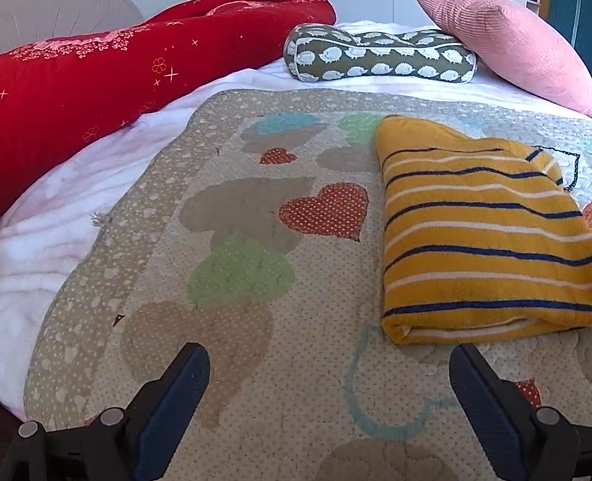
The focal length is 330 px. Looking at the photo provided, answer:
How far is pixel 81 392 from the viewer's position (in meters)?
0.210

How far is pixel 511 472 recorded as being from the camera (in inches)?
2.01

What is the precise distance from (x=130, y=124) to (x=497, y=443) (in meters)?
0.746

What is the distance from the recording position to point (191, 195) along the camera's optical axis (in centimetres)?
38.3

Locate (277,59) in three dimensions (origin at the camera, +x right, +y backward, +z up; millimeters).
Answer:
(-60, -801, 482)

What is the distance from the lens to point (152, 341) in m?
0.241

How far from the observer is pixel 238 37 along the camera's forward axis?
26.38 inches

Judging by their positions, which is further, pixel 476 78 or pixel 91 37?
pixel 476 78

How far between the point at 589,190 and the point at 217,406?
19.36 inches

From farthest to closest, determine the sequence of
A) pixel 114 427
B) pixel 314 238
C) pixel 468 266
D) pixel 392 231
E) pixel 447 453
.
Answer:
pixel 314 238 → pixel 392 231 → pixel 468 266 → pixel 447 453 → pixel 114 427

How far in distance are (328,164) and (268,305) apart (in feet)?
0.683

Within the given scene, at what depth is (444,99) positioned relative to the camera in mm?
531

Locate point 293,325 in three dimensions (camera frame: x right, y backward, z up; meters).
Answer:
(-0.003, -0.246, -0.063)

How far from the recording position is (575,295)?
7.04 inches

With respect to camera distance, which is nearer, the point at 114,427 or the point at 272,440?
the point at 114,427

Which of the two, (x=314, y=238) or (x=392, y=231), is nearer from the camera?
(x=392, y=231)

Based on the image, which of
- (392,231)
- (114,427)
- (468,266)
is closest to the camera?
(114,427)

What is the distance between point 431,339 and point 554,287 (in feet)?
0.329

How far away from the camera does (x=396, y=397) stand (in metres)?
0.193

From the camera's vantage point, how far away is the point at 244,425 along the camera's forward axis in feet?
0.623

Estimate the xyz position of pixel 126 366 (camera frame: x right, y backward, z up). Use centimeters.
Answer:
(-13.6, -22.5, -9.6)

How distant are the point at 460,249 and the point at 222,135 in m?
0.398

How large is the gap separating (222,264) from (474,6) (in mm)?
633
